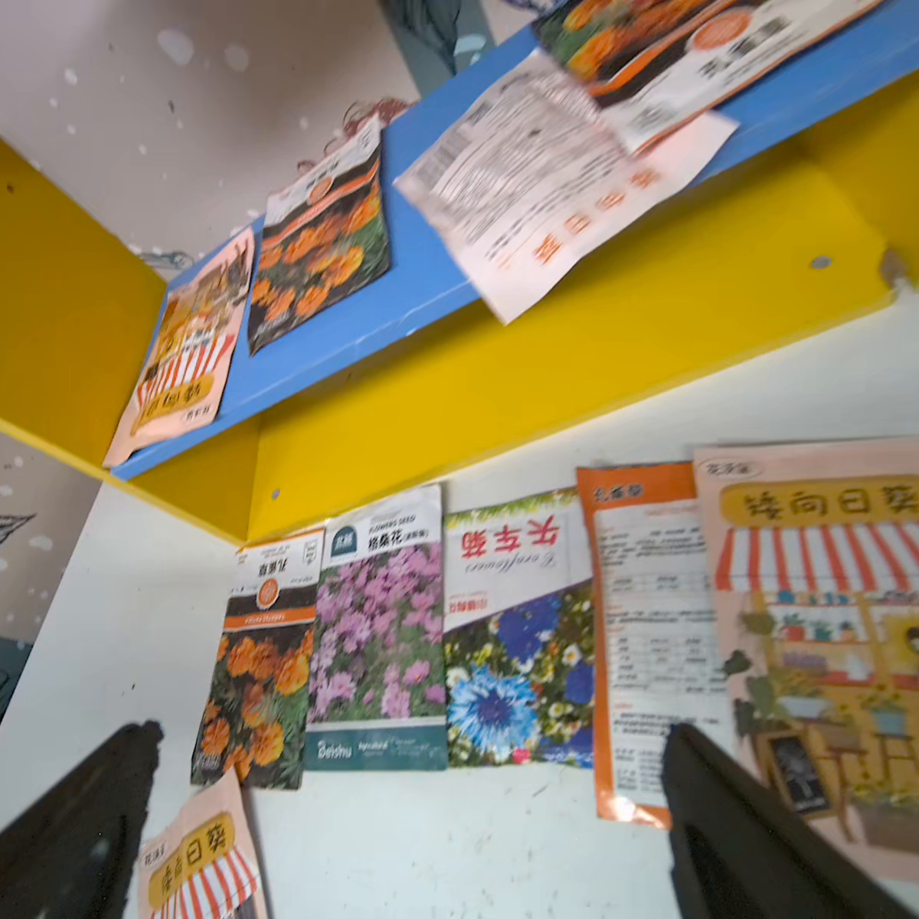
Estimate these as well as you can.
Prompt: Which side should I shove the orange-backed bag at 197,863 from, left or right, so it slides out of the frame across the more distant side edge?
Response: left

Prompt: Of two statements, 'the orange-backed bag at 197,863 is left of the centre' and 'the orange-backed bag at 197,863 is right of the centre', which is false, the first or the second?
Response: the second

